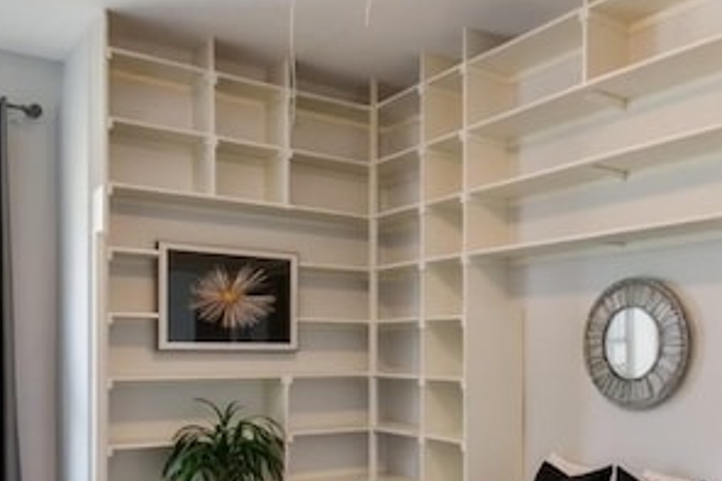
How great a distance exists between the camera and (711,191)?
295 cm

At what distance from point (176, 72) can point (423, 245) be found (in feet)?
5.02

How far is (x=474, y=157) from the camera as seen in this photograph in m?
3.87

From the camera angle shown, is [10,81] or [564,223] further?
[10,81]

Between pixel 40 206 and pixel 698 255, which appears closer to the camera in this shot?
pixel 698 255

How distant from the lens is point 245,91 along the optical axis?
178 inches

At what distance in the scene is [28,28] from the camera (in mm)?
4193

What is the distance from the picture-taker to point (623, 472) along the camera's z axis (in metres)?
2.98

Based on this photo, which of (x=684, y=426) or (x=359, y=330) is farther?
(x=359, y=330)

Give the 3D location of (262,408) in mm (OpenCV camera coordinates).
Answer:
(-536, 957, 4379)

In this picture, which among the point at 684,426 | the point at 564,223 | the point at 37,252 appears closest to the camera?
the point at 684,426

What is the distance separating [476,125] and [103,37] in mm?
1762

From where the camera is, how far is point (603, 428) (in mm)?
3344

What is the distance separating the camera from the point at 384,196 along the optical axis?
15.9ft

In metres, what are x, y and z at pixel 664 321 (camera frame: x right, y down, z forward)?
(1.28, 0.34, 3.06)

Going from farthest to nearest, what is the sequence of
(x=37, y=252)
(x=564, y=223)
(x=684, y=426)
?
1. (x=37, y=252)
2. (x=564, y=223)
3. (x=684, y=426)

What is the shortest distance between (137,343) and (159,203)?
72cm

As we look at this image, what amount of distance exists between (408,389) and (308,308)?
29.7 inches

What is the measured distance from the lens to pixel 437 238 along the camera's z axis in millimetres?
4144

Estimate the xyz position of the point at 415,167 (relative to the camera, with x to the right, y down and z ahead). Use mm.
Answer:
(340, -411, 4553)

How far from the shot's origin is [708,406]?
2.87 metres

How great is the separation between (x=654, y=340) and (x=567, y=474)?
71 centimetres

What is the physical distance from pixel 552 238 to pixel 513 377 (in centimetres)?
77
